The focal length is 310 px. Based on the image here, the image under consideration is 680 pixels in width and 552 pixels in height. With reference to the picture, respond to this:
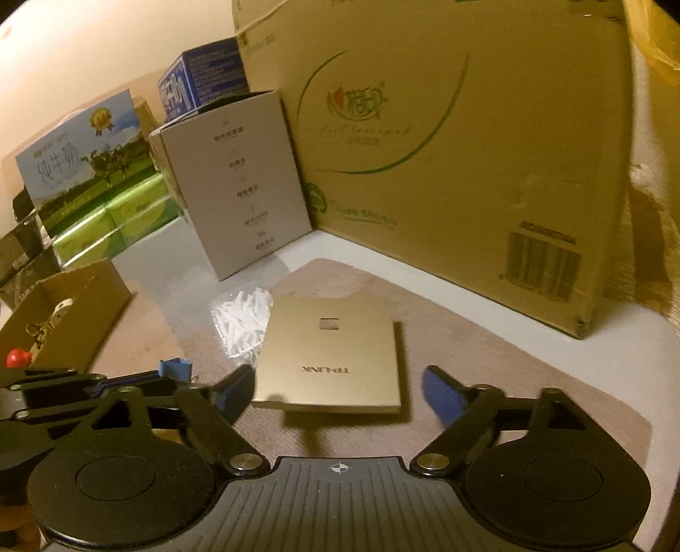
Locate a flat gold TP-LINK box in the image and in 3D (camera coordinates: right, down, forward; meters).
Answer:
(332, 356), at (-0.004, 0.038, 0.197)

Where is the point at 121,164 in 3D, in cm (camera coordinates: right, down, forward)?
(-42.4, -25.7, 48.1)

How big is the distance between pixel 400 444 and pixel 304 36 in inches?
12.97

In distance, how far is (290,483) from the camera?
2.02 inches

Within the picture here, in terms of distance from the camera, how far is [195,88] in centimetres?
32.9

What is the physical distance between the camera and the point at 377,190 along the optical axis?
0.900ft

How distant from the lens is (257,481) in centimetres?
5.2

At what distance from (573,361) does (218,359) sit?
0.924ft

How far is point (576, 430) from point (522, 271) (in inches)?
6.81

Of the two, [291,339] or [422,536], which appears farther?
[291,339]

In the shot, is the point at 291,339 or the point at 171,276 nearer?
the point at 291,339

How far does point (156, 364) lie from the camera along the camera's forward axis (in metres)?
0.262

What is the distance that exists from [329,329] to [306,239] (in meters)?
0.192

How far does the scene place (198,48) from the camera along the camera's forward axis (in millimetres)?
300

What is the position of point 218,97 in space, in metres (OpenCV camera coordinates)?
(-0.164, -0.272, 0.356)

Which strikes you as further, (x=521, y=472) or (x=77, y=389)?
(x=77, y=389)

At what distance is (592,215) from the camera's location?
0.462 ft

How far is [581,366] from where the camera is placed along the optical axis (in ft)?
0.574
